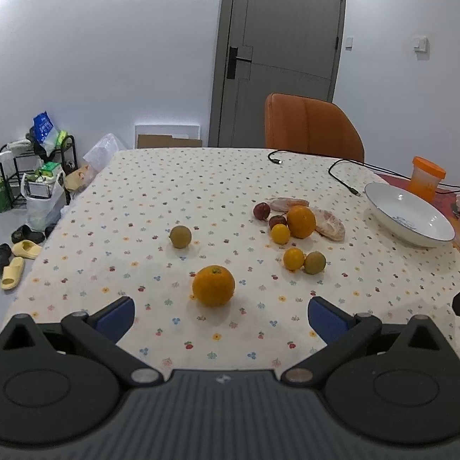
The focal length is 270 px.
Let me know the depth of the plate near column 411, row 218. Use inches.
roughly 17.6in
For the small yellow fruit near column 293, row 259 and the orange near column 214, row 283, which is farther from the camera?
the small yellow fruit
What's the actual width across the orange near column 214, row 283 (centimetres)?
roughly 3.9cm
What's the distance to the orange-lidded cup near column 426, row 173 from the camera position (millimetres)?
roughly 508mm
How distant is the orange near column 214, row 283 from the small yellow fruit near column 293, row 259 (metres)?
roughly 0.107m
